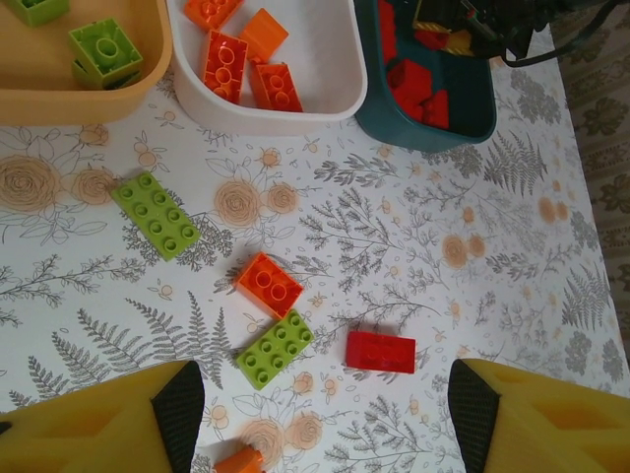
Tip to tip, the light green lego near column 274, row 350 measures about 6.3 cm.
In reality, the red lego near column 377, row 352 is 3.0 cm wide.
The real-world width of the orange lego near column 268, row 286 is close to 3.3 cm.
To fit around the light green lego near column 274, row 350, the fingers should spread 3.1 cm.
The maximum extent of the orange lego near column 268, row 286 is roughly 4.9 cm.
